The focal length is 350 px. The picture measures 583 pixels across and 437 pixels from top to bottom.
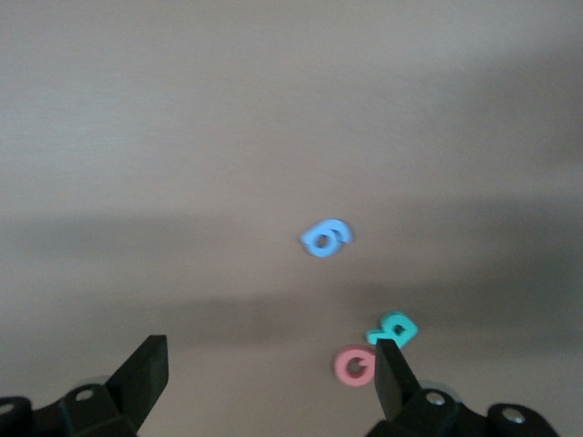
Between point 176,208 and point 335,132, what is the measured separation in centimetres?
13.2

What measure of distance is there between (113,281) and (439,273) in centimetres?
25.6

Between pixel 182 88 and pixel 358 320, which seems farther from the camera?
pixel 358 320

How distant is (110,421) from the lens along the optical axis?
0.087 m

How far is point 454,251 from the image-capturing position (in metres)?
0.275

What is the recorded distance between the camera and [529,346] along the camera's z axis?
28.9 cm

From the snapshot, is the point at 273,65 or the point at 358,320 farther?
the point at 358,320

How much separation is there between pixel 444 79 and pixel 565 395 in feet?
0.918

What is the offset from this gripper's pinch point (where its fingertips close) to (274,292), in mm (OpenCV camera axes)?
(-5, -7, 114)

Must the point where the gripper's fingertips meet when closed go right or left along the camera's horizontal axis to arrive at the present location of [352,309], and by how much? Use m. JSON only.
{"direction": "right", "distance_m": 0.056}

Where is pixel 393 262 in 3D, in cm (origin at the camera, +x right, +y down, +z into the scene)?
(7.8, 3.2, 27.6)

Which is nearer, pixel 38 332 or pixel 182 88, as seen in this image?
pixel 182 88

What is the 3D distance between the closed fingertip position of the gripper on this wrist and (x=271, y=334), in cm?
12.3

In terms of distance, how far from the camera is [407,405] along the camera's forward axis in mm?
103

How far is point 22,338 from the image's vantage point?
280mm

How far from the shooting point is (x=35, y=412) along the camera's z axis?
0.103 metres

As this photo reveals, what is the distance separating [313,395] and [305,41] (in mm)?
276

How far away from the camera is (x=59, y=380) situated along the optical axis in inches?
11.28

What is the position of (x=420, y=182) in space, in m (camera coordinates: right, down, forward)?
(0.095, -0.030, 0.267)

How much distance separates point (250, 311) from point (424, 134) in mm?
190

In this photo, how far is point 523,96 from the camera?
0.846 ft

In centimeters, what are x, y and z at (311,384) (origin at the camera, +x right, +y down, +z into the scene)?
(1.5, 13.4, 29.1)

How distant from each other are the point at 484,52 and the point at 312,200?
0.163 m

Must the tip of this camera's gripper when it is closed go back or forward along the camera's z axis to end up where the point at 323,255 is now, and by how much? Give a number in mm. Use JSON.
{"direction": "forward", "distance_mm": 103}

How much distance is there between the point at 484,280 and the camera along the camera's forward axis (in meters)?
0.279
